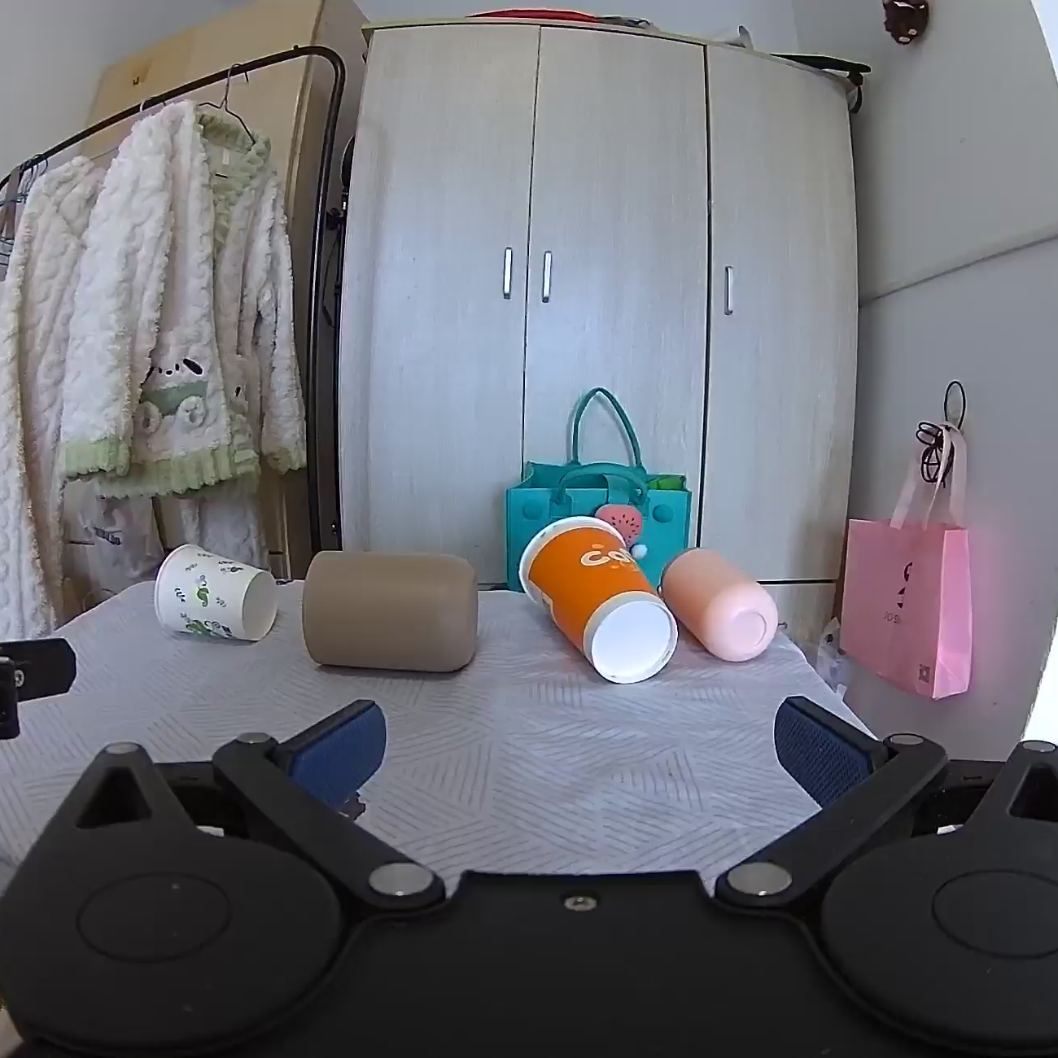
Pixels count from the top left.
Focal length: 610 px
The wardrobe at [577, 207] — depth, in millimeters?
about 1003 millimeters
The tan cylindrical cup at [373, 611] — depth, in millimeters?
about 350 millimeters
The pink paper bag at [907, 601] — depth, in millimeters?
about 884 millimeters
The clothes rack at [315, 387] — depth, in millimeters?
about 1127 millimeters
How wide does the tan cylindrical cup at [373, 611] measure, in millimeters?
about 71 millimeters
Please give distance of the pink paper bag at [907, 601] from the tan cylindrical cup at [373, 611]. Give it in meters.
about 0.853 meters
